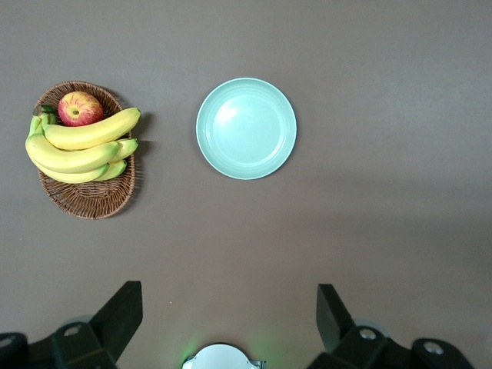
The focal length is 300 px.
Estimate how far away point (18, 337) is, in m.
0.105
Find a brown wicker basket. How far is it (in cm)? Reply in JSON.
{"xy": [96, 200], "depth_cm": 64.2}
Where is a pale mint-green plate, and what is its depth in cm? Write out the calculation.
Pixel: (247, 127)
Edges: (196, 128), (297, 128)
Size in the image = 297 - 196 = 101 px
Actual size ~ 19.9 cm
Distance from the camera = focal length * actual size / size in the image = 300 * 19.9 / 101 = 59.1 cm
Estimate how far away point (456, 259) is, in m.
0.651
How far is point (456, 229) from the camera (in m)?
0.638
